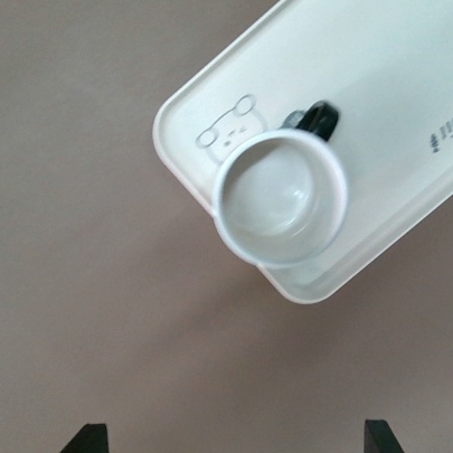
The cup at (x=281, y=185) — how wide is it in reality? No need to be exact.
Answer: ~9 centimeters
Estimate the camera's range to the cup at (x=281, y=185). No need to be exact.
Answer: ~38 centimeters
